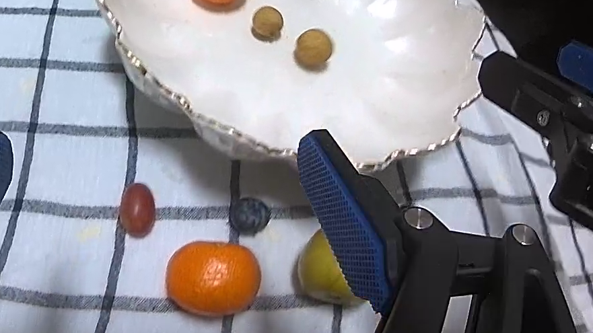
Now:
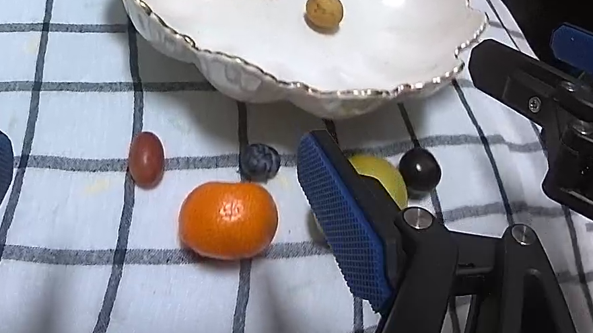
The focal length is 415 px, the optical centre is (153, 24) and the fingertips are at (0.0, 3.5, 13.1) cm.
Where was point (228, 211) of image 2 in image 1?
[212, 274]
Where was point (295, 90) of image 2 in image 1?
[286, 157]
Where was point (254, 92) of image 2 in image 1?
[246, 155]
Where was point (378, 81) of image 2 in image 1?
[375, 138]
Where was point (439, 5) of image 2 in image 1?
[444, 52]
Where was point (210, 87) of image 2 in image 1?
[204, 141]
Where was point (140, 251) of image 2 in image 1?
[127, 299]
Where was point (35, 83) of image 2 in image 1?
[30, 123]
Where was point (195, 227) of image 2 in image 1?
[180, 285]
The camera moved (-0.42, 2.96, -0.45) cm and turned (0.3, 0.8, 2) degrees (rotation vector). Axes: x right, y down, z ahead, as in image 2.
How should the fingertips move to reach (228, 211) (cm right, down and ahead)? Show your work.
Match in image 1: (212, 274)
Lens distortion: too large to triangulate
Depth by eye ≈ 15.8 cm
Right of the camera ≈ 3.1 cm
Down from the camera ≈ 7.8 cm
Offset = (right, down, depth) - fingertips = (3.1, 7.8, 15.8) - (0.0, 3.5, 13.1) = (3.1, 4.3, 2.7) cm
Would the fingertips close on that exact spot? no
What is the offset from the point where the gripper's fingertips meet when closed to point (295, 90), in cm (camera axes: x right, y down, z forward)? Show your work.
Match in image 1: (286, 157)
Lens distortion: too large to triangulate
Depth by eye ≈ 18.2 cm
Right of the camera ≈ 6.5 cm
Down from the camera ≈ 3.1 cm
Offset = (right, down, depth) - fingertips = (6.5, 3.1, 18.2) - (0.0, 3.5, 13.1) = (6.5, -0.4, 5.1) cm
Would the fingertips close on that exact spot? no
